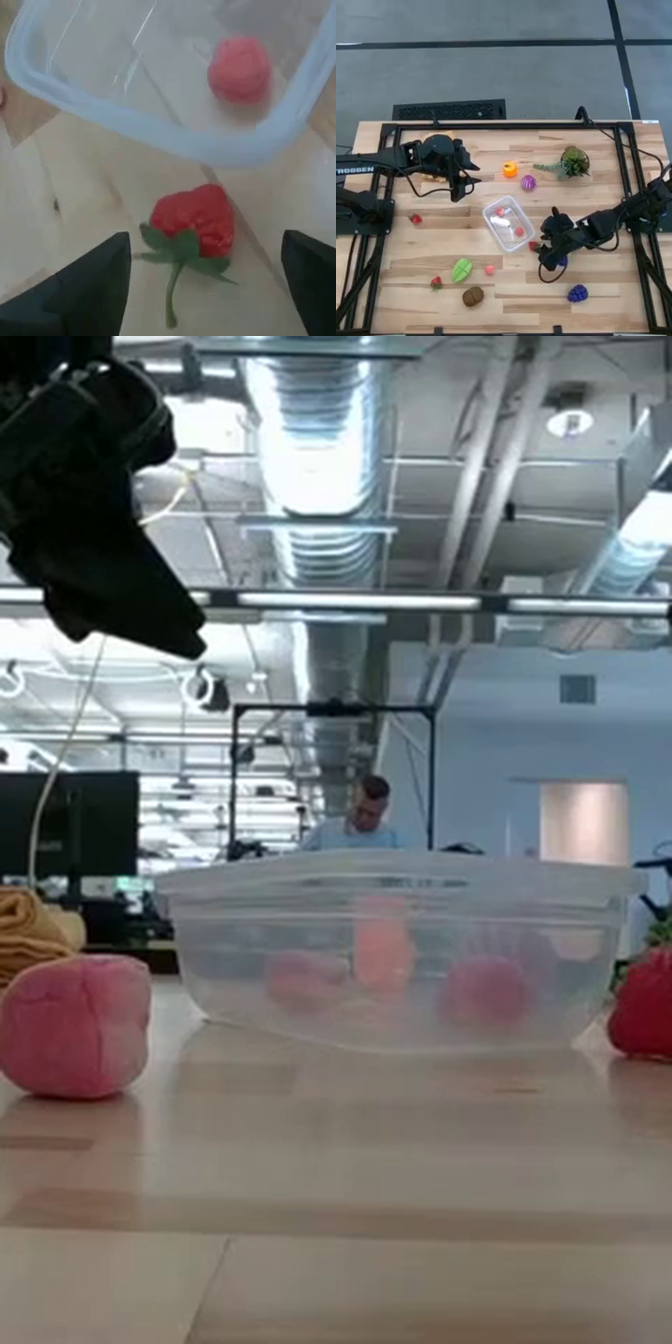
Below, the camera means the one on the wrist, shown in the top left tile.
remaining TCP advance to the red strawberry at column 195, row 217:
12 millimetres
